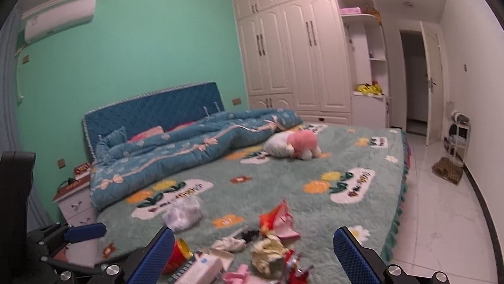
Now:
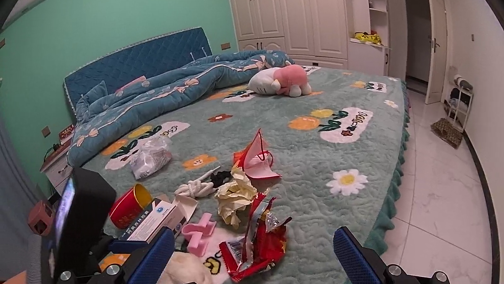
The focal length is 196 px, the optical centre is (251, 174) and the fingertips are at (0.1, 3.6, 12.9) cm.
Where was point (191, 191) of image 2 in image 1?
[227, 246]
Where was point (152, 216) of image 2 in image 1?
[197, 266]
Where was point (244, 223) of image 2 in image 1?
[275, 272]
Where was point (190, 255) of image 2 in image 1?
out of view
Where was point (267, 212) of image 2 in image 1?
[296, 263]
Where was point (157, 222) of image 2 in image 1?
[203, 271]
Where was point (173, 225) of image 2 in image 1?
[215, 273]
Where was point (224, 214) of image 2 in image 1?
[259, 265]
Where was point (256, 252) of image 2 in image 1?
out of view
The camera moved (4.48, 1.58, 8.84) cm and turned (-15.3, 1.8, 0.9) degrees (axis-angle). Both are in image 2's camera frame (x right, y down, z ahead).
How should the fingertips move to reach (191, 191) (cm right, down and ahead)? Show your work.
Match in image 1: (227, 246)
Lens distortion: small
Corrected for the turn = (227, 246) rotated by (15.3, -1.8, -0.9) degrees = (223, 191)
Parallax in x = 223 − 191 = 32 px
Pixels from centre = 223 − 251 = -28 px
Depth = (focal length × move right − pixels from centre × move ahead) / parallax = (196 × 4.48 − (-28) × 8.84) / 32 = (878.08 − (-247.52)) / 32 = 1125.6 / 32 = 35.2 cm
Right of the camera ≈ -11.2 cm
Down from the camera ≈ 3.2 cm
Offset = (right, down, depth) − fingertips = (-11.2, 3.2, 35.2) − (0.1, 3.6, 12.9) = (-11.3, -0.4, 22.3) cm
Would closing now pinch that exact spot? no
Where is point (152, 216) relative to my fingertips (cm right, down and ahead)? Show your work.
Match in image 1: (197, 266)
Lens distortion: too large to triangulate
Depth by eye ≈ 27.5 cm
Right of the camera ≈ -15.7 cm
Down from the camera ≈ 6.7 cm
Offset = (right, down, depth) − fingertips = (-15.7, 6.7, 27.5) − (0.1, 3.6, 12.9) = (-15.8, 3.1, 14.6) cm
Would closing now pinch that exact spot? no
